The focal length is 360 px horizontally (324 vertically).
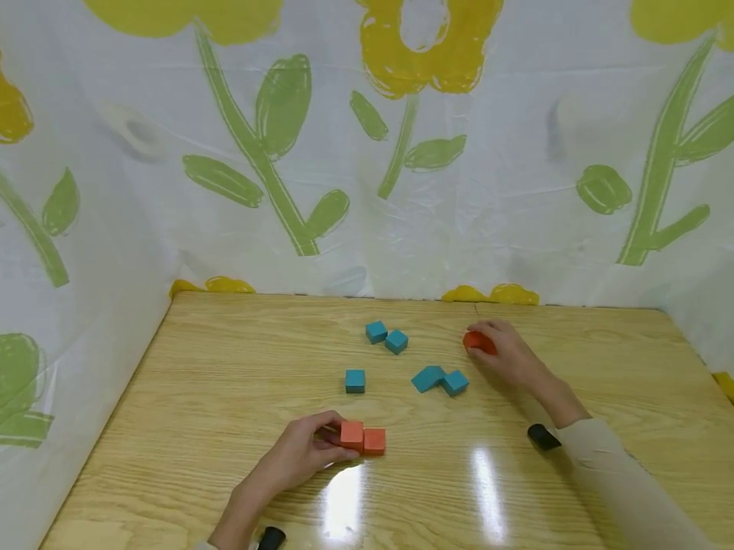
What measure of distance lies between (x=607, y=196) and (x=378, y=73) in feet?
1.314

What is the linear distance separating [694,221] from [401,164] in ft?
1.621

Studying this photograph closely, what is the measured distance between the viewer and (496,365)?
0.574m

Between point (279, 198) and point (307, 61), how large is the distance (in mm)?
210

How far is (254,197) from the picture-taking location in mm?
573

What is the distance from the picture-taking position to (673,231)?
58.5 centimetres

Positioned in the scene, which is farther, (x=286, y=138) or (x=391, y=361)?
(x=391, y=361)

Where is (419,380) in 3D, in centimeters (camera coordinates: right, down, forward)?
(8.6, 19.4, 59.3)

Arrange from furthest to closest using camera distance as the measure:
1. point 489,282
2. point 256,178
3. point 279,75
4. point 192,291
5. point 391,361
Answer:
point 192,291 > point 489,282 > point 391,361 > point 256,178 > point 279,75

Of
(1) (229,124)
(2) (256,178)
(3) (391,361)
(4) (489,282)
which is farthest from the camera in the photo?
(4) (489,282)

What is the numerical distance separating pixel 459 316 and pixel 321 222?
33.3cm

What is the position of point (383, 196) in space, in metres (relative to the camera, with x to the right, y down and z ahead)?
(0.025, -0.134, 0.546)

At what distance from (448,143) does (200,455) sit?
23.25 inches

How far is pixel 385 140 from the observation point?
19.05 inches

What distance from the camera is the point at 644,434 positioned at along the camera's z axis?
0.532 meters

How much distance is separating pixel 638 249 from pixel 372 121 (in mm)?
510

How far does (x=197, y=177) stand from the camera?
0.547 m

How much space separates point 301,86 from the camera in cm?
44.8

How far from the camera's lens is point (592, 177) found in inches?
20.54

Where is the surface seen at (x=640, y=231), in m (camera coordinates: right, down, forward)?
(0.450, -0.080, 0.585)

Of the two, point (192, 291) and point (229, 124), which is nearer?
point (229, 124)

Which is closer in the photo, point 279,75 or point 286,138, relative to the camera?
point 279,75

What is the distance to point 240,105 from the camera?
1.508 feet
